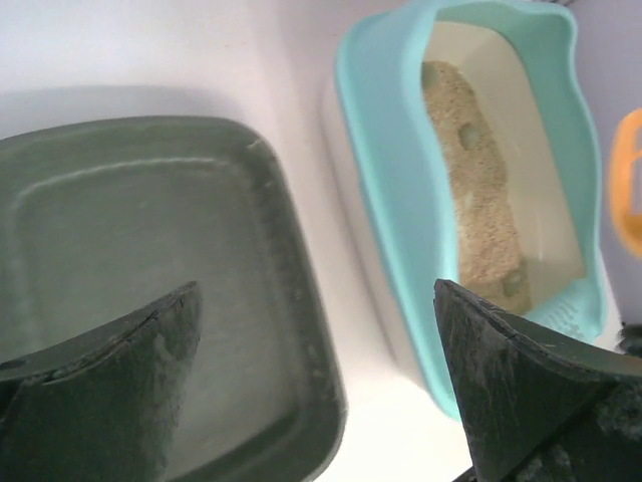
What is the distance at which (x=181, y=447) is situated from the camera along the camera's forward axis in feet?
1.190

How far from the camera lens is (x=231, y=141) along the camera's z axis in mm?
375

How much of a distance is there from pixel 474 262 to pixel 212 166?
1.264 feet

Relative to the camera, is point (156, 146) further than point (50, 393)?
Yes

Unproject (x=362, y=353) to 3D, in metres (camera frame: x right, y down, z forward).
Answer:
(0.046, 0.134, 0.467)

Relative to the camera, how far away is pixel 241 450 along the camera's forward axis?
386 mm

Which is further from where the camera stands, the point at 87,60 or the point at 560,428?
the point at 87,60

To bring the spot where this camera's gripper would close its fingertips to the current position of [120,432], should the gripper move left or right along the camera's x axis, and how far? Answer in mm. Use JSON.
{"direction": "left", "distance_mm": 44}

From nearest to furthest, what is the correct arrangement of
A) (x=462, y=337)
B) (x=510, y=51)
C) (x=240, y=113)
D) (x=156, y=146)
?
(x=462, y=337), (x=156, y=146), (x=240, y=113), (x=510, y=51)

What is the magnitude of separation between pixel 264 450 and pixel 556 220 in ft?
1.589

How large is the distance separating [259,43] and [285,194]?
0.680ft

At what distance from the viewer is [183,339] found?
12.7 cm

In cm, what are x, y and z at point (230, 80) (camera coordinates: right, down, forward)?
(-10.5, -18.0, 43.5)

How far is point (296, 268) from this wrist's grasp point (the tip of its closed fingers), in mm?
235

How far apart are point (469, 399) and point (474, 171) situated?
528 millimetres

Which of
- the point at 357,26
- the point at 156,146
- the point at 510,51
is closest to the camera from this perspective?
the point at 156,146

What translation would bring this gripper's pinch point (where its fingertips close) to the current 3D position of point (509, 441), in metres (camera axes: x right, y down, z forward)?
(0.046, 0.029, -0.058)

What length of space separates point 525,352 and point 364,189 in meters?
0.313

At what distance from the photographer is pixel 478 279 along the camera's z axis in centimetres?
55.6

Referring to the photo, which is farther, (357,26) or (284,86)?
(284,86)

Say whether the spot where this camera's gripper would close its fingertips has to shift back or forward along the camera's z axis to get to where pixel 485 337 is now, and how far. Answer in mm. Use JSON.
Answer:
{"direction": "back", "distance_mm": 45}

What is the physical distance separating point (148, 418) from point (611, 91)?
920 millimetres

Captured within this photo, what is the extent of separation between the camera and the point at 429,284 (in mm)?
365

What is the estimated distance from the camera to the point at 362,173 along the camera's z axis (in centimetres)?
38.3

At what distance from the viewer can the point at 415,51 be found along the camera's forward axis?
1.099ft

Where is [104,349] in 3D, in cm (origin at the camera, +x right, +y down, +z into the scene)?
(-4.7, 2.3, 8.4)

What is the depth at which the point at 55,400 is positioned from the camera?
6.7 cm
